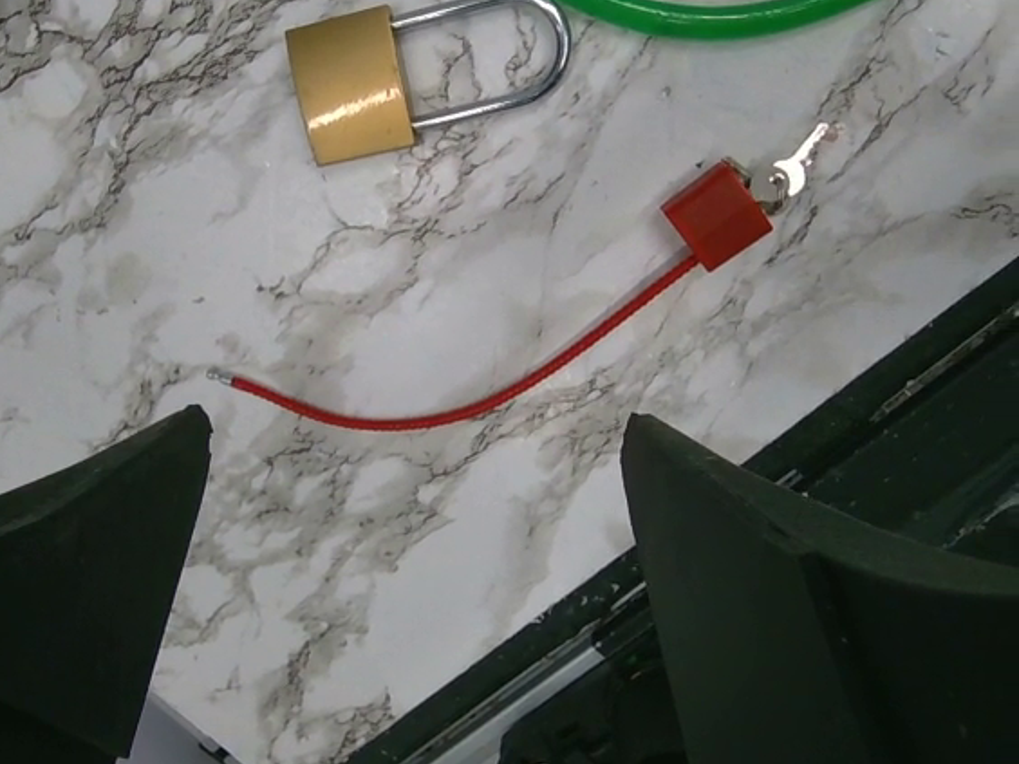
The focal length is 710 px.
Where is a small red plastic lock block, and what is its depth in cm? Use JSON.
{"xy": [716, 212], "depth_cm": 28.1}
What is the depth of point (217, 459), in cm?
37.4
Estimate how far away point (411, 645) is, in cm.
39.1
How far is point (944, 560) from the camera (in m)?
0.076
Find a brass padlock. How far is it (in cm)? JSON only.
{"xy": [342, 58], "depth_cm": 28.8}
